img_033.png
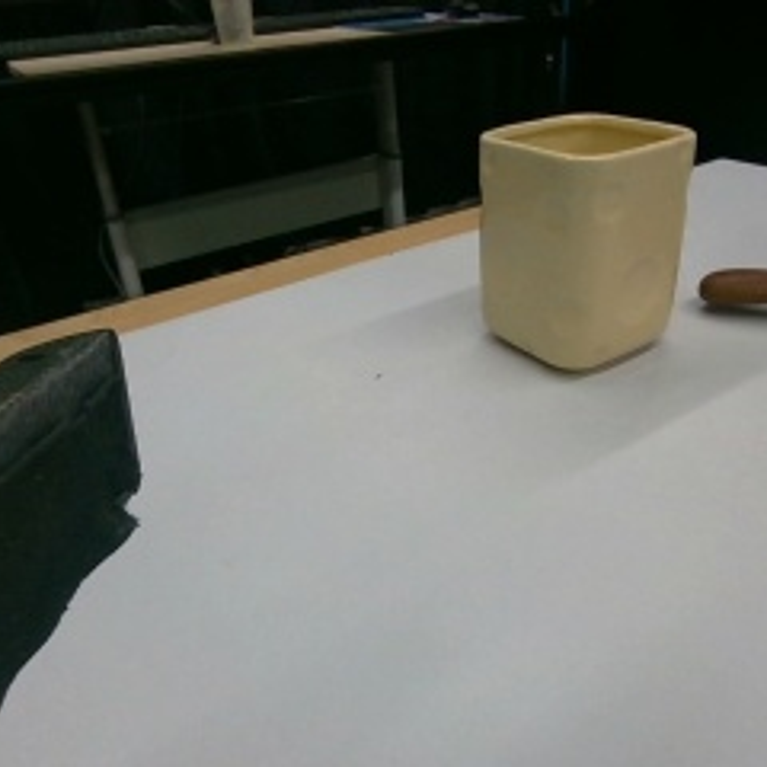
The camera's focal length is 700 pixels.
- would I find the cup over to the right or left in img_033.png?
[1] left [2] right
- 2
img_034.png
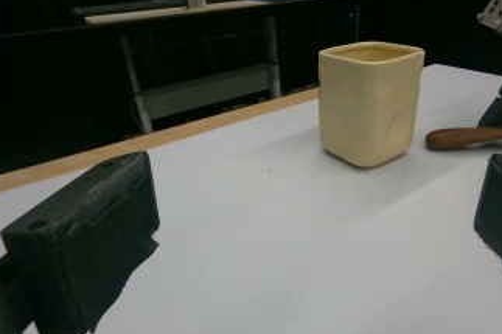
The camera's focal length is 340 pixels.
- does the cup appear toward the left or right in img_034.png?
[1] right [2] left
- 1
